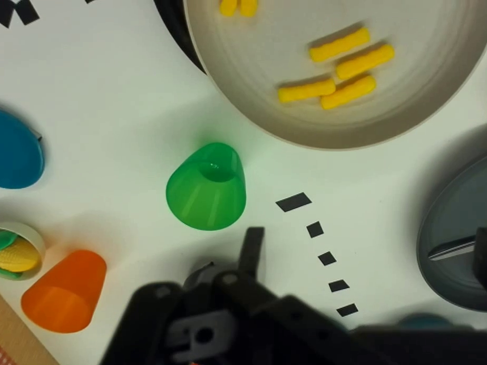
**What's the grasp width for the green cup at (x=206, y=195)?**
Something like 89 millimetres.

**I need to know which of the orange cup at (x=64, y=292) and the beige plate at (x=269, y=63) is farther from the camera.**
The orange cup, by depth.

**How much distance separates the camera from the green cup at (x=206, y=195)?**
It's roughly 385 millimetres from the lens.

